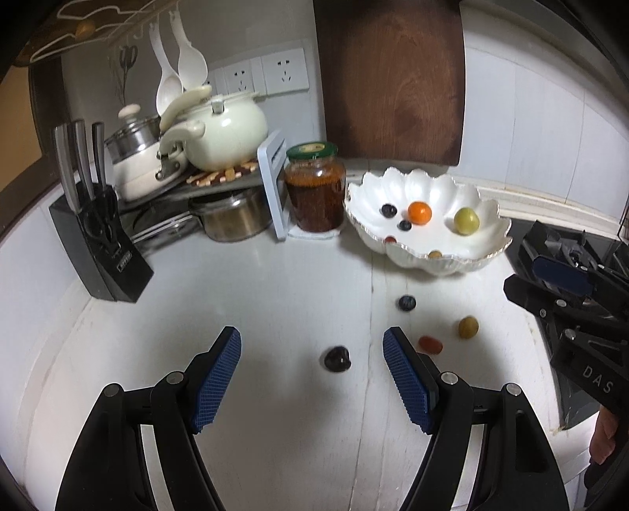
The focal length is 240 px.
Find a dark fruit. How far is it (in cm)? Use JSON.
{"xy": [337, 358], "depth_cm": 22.9}
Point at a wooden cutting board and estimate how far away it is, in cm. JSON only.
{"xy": [393, 79], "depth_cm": 30.8}
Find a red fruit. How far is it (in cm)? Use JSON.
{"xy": [429, 345], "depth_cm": 23.3}
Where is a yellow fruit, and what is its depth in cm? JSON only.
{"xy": [468, 327], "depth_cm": 22.9}
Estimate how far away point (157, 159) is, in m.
0.341
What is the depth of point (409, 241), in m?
0.369
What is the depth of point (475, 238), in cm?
34.5
